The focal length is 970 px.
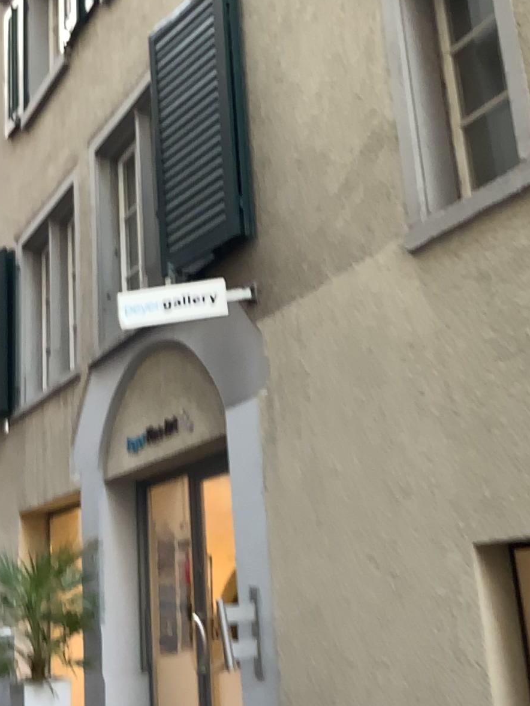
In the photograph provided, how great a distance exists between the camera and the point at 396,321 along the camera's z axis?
12.6 feet

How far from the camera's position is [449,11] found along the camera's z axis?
13.5 ft

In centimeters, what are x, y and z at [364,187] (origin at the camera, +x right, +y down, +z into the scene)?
(42, -70, 408)

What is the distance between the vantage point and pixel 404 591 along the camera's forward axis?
3700 mm

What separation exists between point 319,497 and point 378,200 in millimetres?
1307

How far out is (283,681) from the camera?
451cm

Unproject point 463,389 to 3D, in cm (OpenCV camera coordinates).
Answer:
(71, 13, 348)

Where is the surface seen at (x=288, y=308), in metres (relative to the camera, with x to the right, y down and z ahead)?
(0.11, -0.21, 4.59)

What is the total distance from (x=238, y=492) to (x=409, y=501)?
1.35 m

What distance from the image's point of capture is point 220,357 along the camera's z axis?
194 inches

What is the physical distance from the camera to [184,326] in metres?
4.97

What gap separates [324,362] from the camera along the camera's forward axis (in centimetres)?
429

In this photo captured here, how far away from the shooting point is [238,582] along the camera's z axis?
4836mm

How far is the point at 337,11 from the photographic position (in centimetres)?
433
